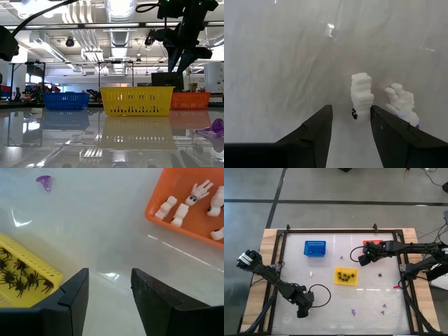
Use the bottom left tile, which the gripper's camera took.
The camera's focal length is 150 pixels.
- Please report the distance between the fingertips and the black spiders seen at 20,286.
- about 198 mm
